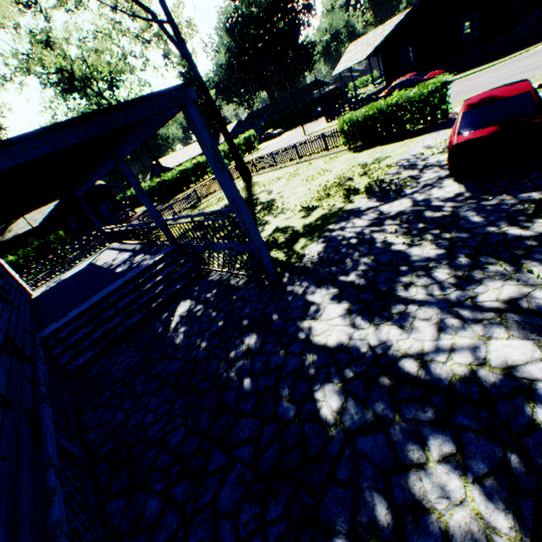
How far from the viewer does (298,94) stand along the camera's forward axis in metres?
69.4

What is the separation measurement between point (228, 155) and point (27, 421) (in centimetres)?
4383

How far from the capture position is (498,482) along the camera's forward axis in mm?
2387

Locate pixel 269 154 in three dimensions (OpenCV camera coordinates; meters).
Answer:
(-0.10, -9.24, 21.52)

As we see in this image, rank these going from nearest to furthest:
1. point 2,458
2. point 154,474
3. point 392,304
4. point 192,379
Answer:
point 2,458, point 154,474, point 392,304, point 192,379

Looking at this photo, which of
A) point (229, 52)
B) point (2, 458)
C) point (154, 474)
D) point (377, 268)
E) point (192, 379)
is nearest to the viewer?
point (2, 458)

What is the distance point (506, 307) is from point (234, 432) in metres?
4.16

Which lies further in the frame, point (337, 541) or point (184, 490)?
point (184, 490)

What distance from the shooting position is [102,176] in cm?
1094

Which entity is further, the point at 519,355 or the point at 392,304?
the point at 392,304

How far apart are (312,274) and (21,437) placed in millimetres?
5495

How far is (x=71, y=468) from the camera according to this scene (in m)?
4.01

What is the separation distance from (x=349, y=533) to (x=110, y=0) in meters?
31.2

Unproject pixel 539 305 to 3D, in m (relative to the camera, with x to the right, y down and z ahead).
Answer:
(3.51, 0.45, 3.55)

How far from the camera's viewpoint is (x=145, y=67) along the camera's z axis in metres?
37.3

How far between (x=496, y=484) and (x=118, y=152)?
35.0 ft

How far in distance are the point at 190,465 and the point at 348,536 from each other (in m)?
2.21

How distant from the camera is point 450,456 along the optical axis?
2666 millimetres

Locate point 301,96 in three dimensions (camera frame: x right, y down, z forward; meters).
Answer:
(7.49, -43.56, 67.50)

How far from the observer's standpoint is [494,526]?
2.19 meters

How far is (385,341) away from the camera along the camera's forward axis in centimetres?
406

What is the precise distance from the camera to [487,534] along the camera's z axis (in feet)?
7.13
